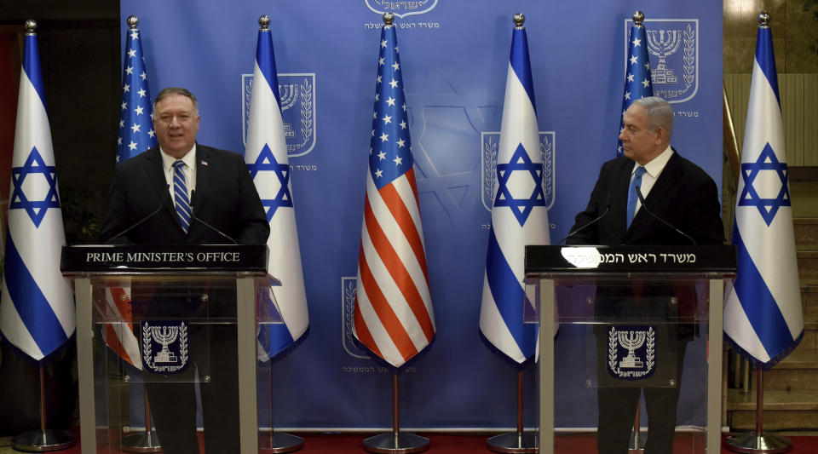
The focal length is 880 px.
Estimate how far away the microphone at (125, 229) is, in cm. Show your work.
Opposite edges: (116, 189), (106, 244)
Physical size across the line of sight ≈ 18.8 cm
Apparent size = √((116 − 106)² + (244 − 189)²) = 56 px
Depth = focal length × physical size ÷ apparent size = 880 × 18.8 ÷ 56 = 295.4 cm
